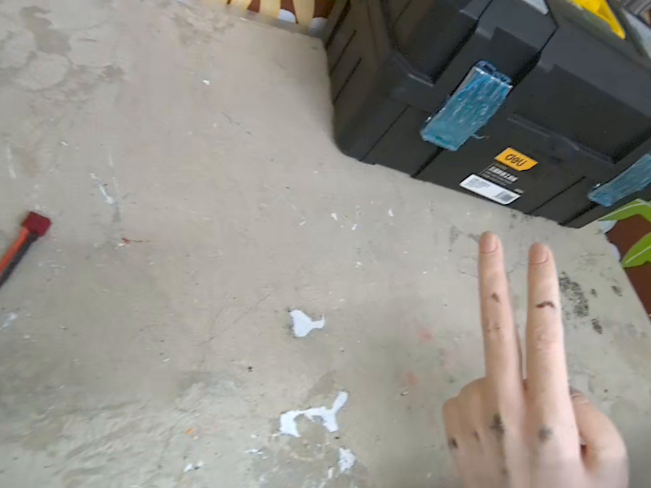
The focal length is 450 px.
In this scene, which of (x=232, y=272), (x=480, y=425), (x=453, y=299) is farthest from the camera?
(x=453, y=299)

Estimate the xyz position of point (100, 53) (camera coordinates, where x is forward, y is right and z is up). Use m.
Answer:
(0.377, -0.187, 0.146)

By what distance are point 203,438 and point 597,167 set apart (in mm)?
475

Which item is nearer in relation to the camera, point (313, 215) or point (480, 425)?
point (480, 425)

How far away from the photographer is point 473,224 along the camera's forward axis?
52.6 centimetres

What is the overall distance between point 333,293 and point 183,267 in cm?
12.6

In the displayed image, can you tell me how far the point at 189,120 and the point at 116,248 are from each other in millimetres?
135

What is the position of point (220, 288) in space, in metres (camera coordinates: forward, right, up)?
(0.329, -0.078, -0.032)

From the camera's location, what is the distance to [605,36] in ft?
1.46

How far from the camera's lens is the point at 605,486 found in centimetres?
21.7

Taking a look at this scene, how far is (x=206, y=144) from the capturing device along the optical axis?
387mm

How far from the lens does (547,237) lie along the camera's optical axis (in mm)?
600

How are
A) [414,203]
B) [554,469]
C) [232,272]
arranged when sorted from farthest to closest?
[414,203] > [232,272] > [554,469]

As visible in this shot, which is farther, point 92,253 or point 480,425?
point 92,253

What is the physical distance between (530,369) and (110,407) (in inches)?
9.29

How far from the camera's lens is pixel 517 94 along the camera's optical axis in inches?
15.86

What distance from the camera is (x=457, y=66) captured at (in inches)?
14.64

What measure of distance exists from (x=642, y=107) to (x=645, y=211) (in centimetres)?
32.6

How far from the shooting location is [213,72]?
432mm

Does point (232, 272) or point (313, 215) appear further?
point (313, 215)

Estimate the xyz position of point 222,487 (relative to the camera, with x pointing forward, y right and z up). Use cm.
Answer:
(26.6, -6.4, -14.1)

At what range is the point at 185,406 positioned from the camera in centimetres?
27.8

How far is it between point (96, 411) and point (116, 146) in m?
0.19
